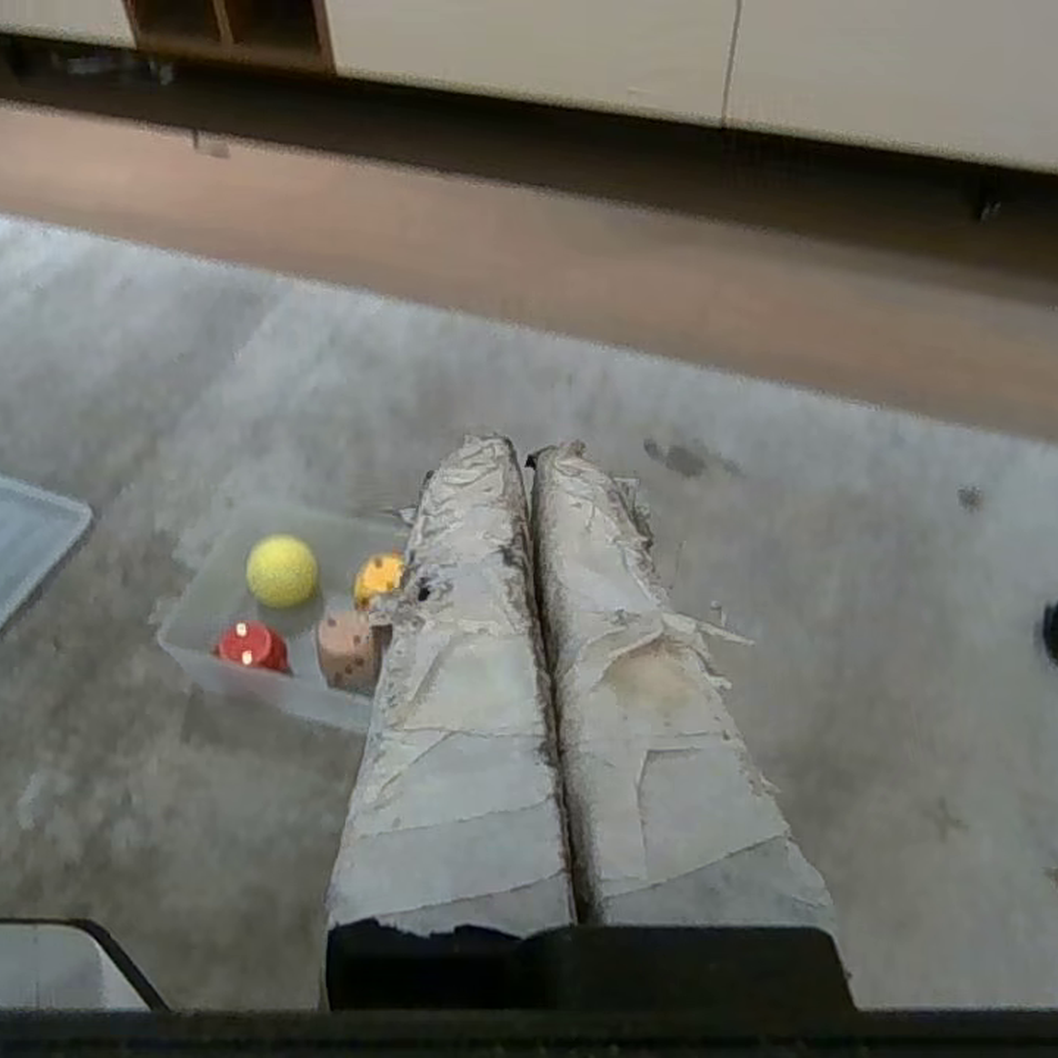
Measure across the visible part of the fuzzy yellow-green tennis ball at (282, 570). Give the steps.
Real size ≈ 6.7 cm
Edge pixels: (282, 535), (282, 607)
Size in the image = 607 − 535 = 72 px
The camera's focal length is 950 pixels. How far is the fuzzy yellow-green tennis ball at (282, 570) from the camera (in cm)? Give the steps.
Distance from the camera = focal length × real size / size in the image = 950 × 6.7 / 72 = 88.4 cm
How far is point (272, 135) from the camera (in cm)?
152.8
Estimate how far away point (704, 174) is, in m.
1.369
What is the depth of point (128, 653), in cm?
88.6
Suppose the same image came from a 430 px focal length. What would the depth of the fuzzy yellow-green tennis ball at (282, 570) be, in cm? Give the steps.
Distance from the camera = focal length × real size / size in the image = 430 × 6.7 / 72 = 40.0 cm
